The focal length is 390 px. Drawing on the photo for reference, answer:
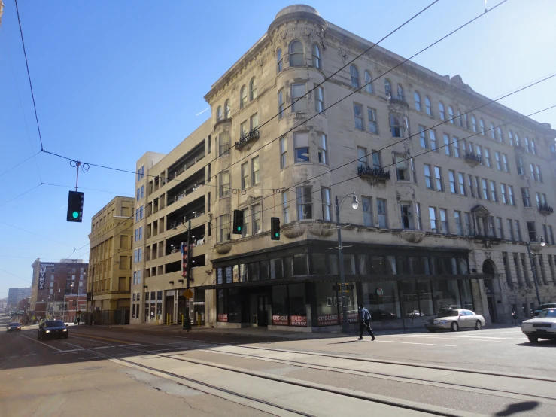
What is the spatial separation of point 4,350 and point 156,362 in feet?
47.1

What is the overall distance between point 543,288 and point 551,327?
36.0 metres

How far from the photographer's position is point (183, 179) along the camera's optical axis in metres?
46.1

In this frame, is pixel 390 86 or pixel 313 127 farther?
pixel 390 86

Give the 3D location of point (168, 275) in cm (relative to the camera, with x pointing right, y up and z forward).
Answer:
(-1308, -807, 4678)

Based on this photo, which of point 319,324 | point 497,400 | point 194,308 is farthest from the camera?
point 194,308

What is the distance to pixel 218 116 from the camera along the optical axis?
3975 cm

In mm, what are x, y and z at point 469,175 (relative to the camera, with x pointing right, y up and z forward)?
(19793, 3390, 40406)

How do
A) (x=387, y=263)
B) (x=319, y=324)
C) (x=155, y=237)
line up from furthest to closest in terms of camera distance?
(x=155, y=237)
(x=387, y=263)
(x=319, y=324)

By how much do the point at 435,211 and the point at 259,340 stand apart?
21854 mm

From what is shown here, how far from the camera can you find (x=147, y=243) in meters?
55.3

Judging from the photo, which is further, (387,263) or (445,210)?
(445,210)

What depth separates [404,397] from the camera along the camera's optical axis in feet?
25.0

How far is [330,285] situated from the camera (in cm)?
2659

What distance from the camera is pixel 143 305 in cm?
5431

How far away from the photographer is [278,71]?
99.8 feet

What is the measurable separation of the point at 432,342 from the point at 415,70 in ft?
94.3

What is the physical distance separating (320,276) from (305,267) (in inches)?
52.7

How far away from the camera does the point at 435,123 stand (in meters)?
38.5

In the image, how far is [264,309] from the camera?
103 feet

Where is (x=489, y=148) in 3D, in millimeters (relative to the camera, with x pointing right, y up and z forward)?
(23912, 6765, 44125)

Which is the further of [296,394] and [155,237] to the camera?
[155,237]

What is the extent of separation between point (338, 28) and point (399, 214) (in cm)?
1603
